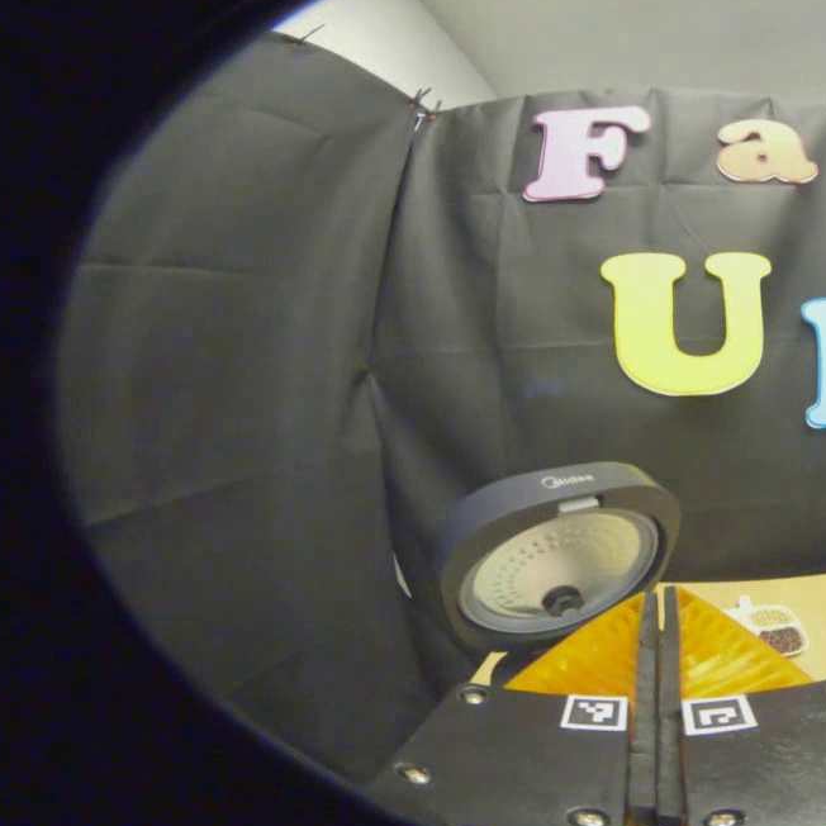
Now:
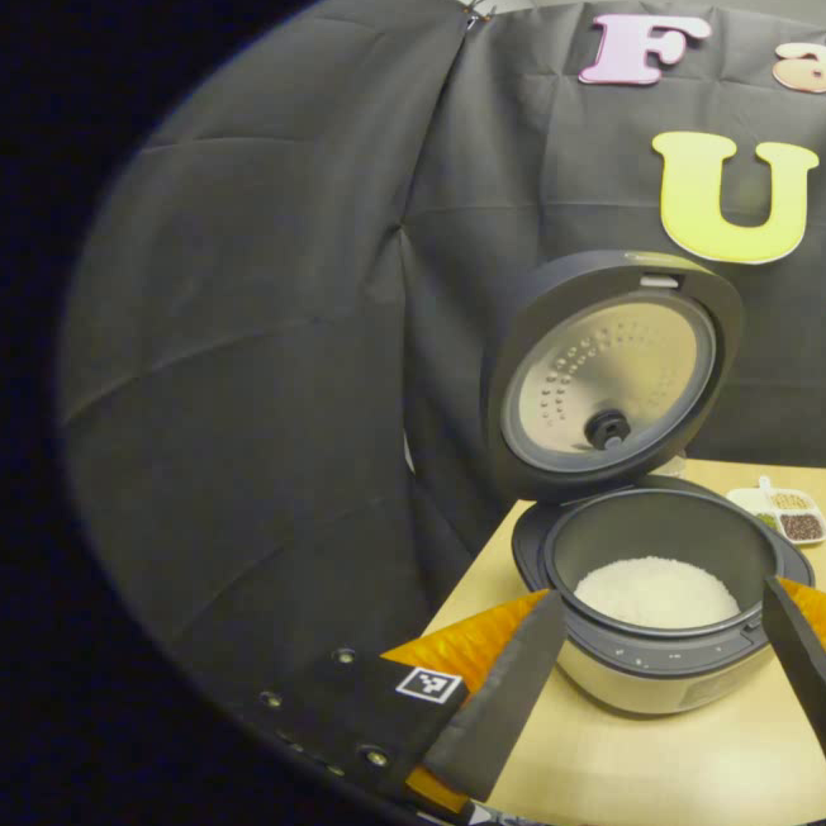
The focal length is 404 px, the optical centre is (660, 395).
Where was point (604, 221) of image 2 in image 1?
[561, 364]
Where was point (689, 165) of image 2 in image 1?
[640, 294]
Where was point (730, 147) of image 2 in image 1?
[679, 266]
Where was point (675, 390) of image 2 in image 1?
[625, 564]
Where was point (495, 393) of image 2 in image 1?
[450, 590]
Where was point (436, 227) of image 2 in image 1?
[403, 368]
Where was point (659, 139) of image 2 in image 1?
[608, 266]
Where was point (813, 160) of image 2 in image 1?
[765, 266]
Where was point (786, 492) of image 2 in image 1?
[766, 608]
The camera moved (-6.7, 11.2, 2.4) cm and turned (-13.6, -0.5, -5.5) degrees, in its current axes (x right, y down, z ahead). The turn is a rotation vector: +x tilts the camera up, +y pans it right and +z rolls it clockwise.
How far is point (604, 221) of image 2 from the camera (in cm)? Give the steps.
In image 1: (561, 364)
Lens distortion: too large to triangulate
Estimated depth ≈ 77.6 cm
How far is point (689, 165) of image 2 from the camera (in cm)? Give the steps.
In image 1: (640, 294)
Lens distortion: too large to triangulate
Estimated depth ≈ 73.5 cm
